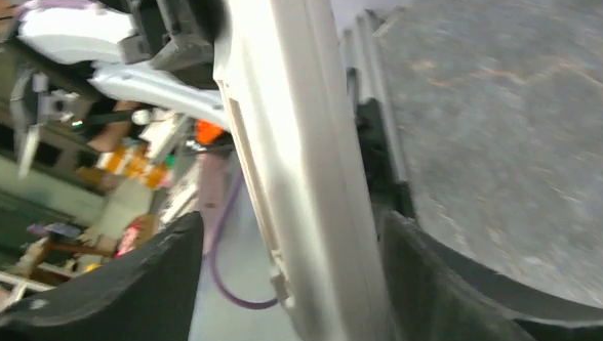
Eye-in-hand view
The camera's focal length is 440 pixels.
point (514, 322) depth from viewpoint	6.1 centimetres
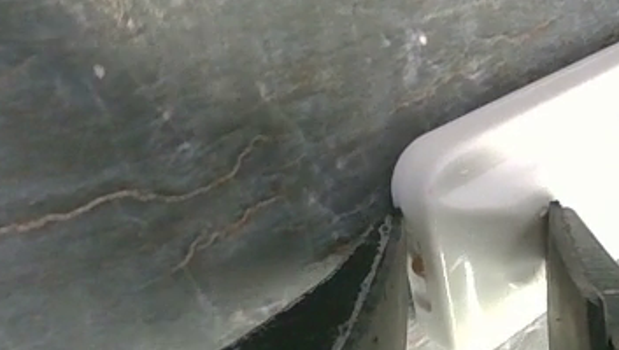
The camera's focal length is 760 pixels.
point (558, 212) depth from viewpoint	13.7 centimetres
